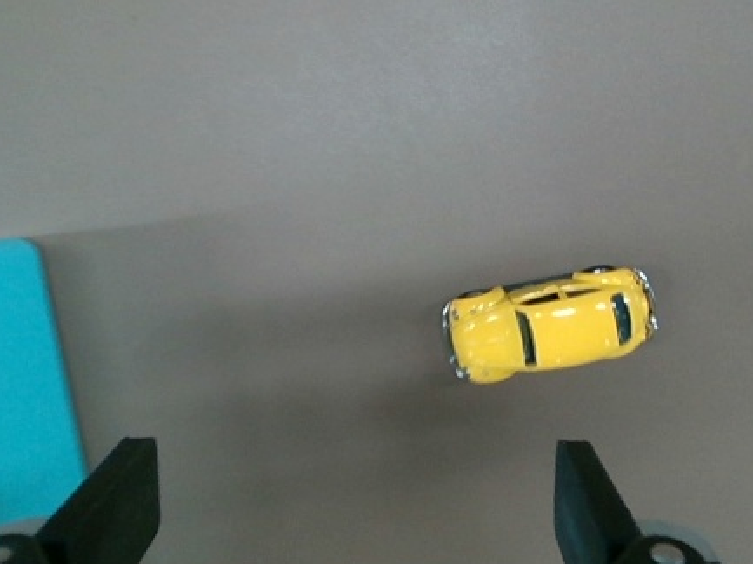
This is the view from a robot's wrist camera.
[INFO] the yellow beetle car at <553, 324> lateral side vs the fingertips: Right
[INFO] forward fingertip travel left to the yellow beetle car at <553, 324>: 17.2 centimetres
